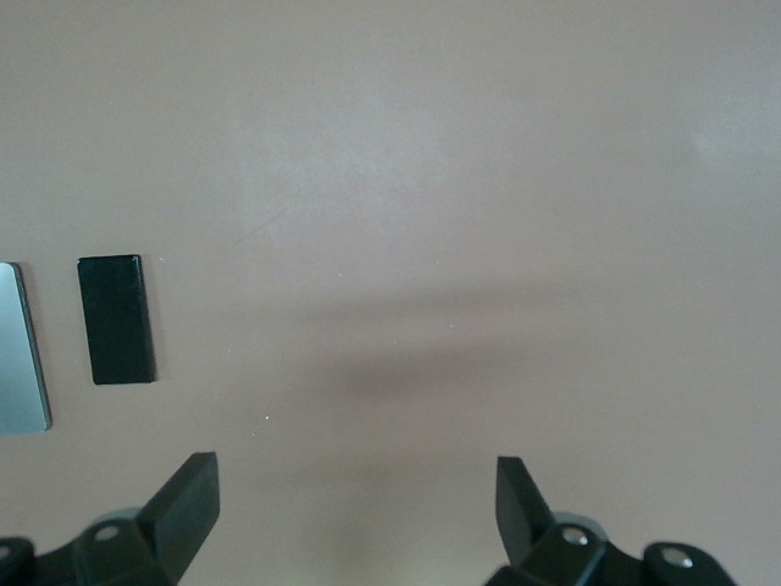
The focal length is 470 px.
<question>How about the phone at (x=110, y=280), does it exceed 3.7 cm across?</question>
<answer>yep</answer>
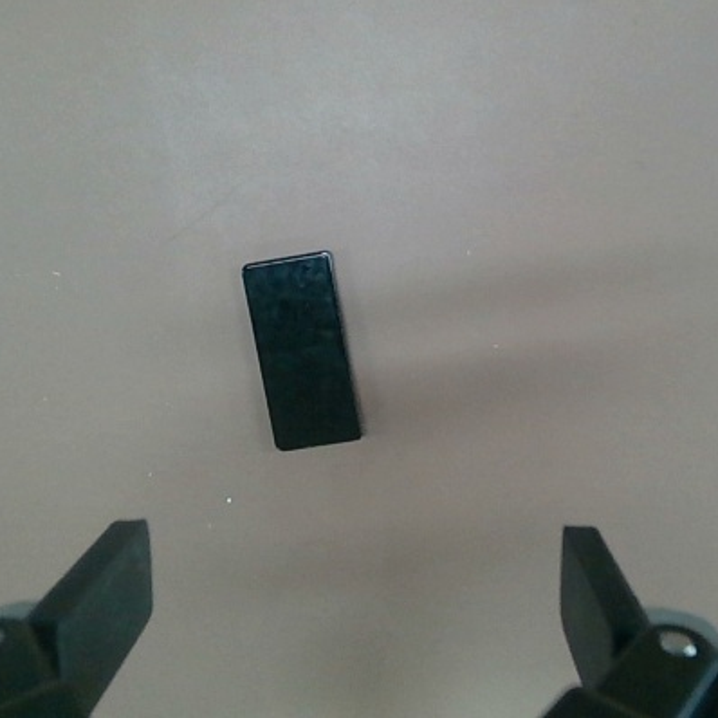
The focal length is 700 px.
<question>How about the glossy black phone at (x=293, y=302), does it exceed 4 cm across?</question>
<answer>yep</answer>
